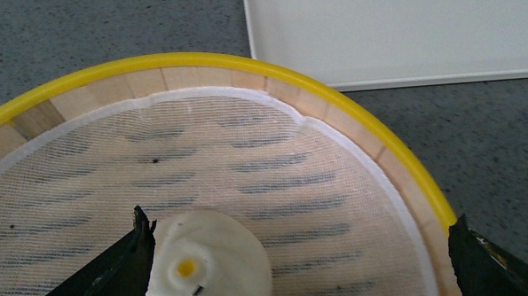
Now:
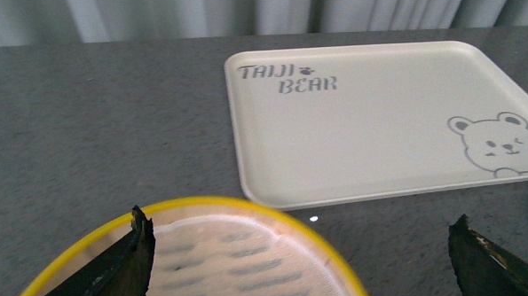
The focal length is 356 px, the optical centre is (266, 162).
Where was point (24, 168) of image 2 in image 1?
out of view
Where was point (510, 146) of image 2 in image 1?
out of view
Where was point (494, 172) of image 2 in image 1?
out of view
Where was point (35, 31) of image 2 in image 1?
out of view
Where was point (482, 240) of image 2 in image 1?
on the gripper
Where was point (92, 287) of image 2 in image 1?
on the gripper
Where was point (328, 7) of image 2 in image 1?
out of view
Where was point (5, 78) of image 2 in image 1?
out of view
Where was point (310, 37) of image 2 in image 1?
out of view
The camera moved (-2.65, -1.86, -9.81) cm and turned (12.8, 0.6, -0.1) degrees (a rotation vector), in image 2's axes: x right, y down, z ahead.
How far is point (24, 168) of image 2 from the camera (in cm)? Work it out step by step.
Match in image 1: out of view, so can't triangulate
Estimated depth ≈ 35.1 cm
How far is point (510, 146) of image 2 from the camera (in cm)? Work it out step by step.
Match in image 1: out of view, so can't triangulate
Estimated depth ≈ 39.5 cm
